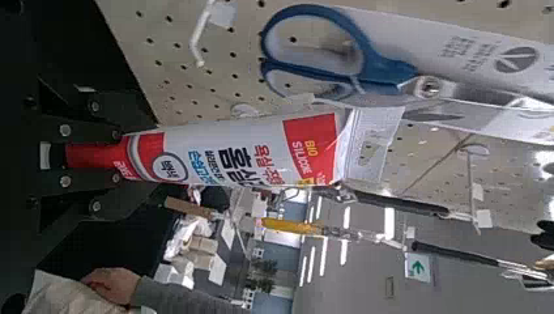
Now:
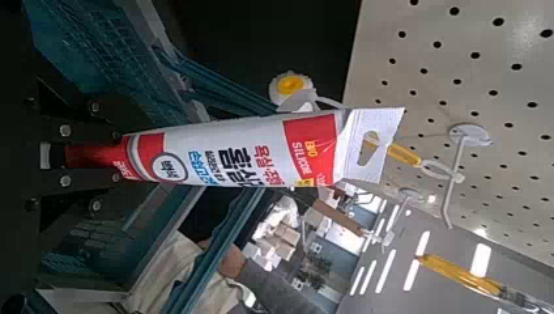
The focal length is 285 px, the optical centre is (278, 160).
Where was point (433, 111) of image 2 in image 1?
[223, 101]
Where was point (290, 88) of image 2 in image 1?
hidden
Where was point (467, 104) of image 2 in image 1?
[238, 90]
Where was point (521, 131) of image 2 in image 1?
[281, 103]
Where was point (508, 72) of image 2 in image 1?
[242, 62]
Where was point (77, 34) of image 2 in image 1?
out of view
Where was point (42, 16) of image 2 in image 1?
out of view
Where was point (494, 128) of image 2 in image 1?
[266, 105]
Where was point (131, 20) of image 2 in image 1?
out of view
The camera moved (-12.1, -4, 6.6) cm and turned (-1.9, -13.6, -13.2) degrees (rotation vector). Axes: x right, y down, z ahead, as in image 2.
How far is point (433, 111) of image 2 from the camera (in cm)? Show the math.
Match in image 1: (223, 101)
Lens distortion: small
Without the rotation = (223, 101) rotated by (1.9, 13.6, 13.2) degrees = (306, 89)
Shift in x = 306 − 433 = -127 px
Pixels from centre = 306 − 278 = 28 px
Depth = (focal length × move right − pixels from centre × move ahead) ÷ shift = (285 × (-12.1) − 28 × 6.6) ÷ (-127) = (-3448.5 − 184.8) ÷ (-127) = -3633.3 ÷ (-127) = 28.6 cm
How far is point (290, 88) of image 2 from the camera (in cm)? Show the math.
Match in image 1: hidden, so can't triangulate
Depth ≈ 27.0 cm
